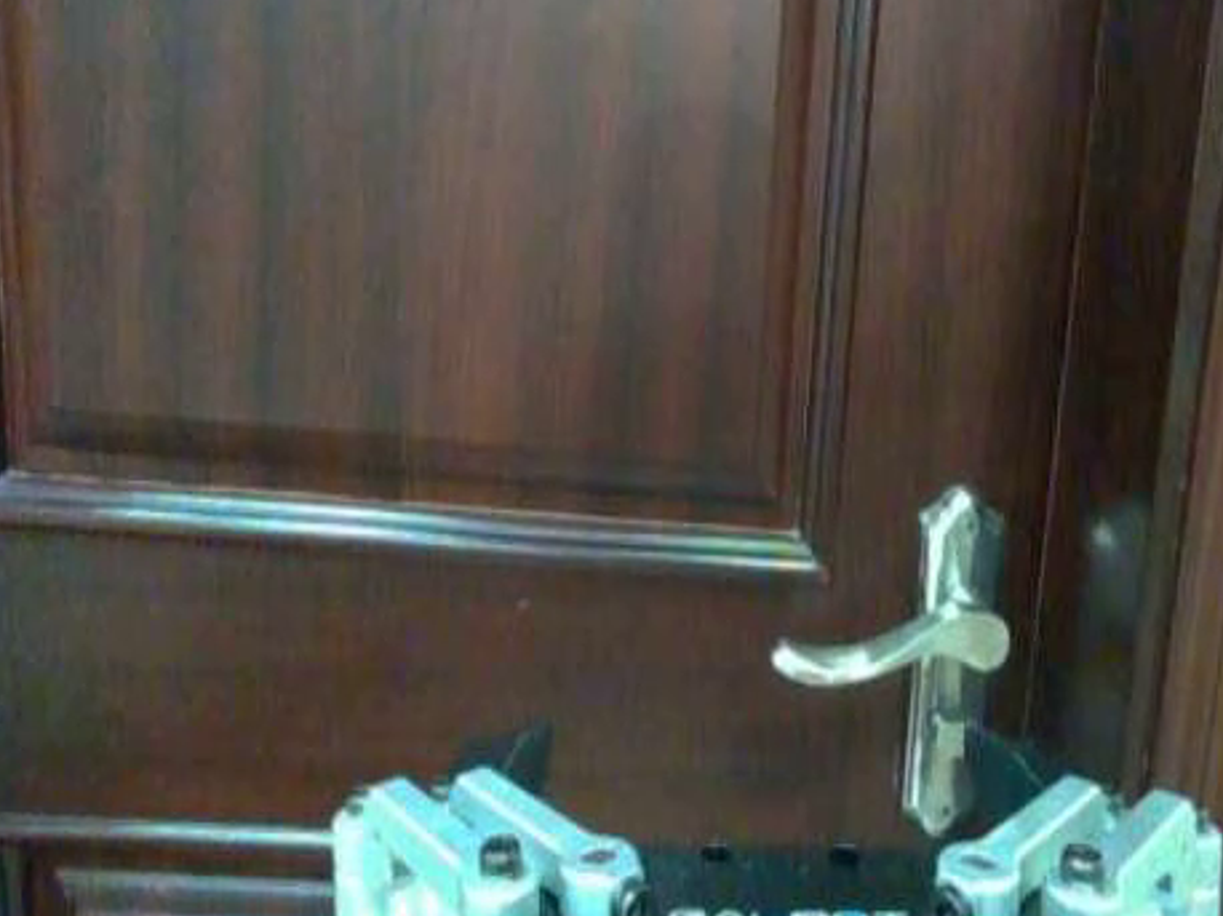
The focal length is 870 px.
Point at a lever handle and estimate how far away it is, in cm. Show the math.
Position in the image: (962, 634)
Opposite edges: (772, 655), (1009, 634)
Apparent span = sqrt((1009 - 772)^2 + (655 - 634)^2) = 238 px
Physical span ≈ 11.3 cm
Depth = focal length * physical span / apparent span = 870 * 11.3 / 238 = 41.3 cm
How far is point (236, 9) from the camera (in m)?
0.41
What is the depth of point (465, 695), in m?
0.45
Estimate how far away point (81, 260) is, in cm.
41.6
